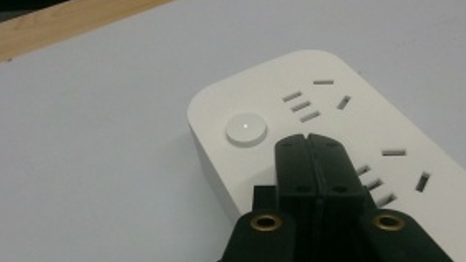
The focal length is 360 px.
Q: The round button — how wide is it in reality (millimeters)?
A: 14
